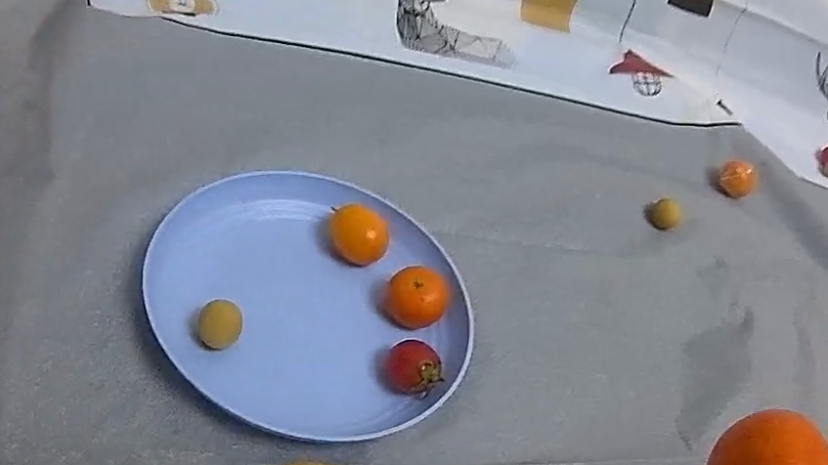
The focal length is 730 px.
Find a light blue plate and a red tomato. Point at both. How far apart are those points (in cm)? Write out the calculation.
Light blue plate: pixel (237, 268), depth ≈ 43.8 cm
Red tomato: pixel (414, 365), depth ≈ 40.2 cm
Gap in the image plane ≈ 11.7 cm
Depth gap = 43.8 - 40.2 = 3.6 cm
Straight-line distance = √(gap in the image plane² + depth gap²) = √(11.7² + 3.6²) = 12.2 cm
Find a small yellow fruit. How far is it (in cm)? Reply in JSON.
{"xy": [218, 323], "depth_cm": 39.2}
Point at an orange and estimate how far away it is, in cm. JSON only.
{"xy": [737, 178], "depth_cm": 60.3}
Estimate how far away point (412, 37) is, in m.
0.654
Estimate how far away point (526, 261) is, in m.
0.506
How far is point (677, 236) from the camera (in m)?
0.563
